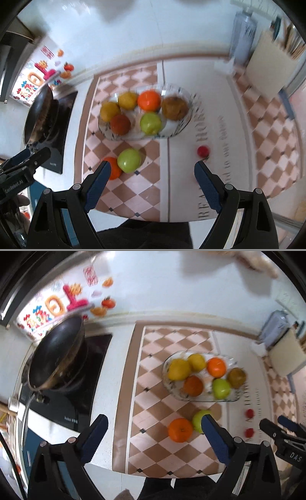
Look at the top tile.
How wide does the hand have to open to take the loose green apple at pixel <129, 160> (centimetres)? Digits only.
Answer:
6
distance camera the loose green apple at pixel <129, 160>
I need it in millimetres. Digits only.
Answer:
261
